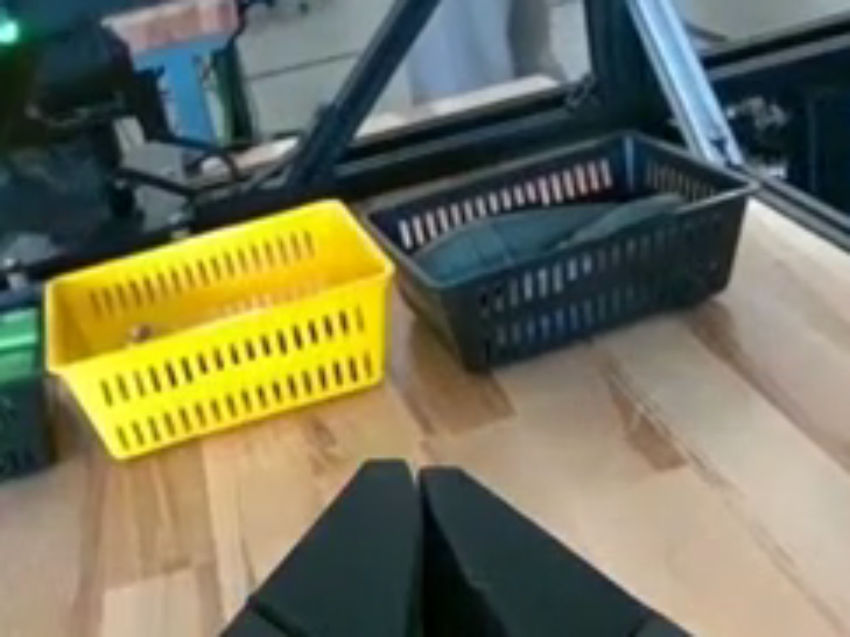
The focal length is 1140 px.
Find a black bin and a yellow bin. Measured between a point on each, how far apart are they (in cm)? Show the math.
Black bin: pixel (617, 278), depth ≈ 50.3 cm
Yellow bin: pixel (211, 330), depth ≈ 48.1 cm
Difference across the image ≈ 18.0 cm
Depth difference = 50.3 - 48.1 = 2.2 cm
Distance = √(difference across the image² + depth difference²) = √(18.0² + 2.2²) = 18.1 cm
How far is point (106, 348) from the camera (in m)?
0.57
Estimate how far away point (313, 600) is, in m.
0.08
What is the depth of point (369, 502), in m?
0.10
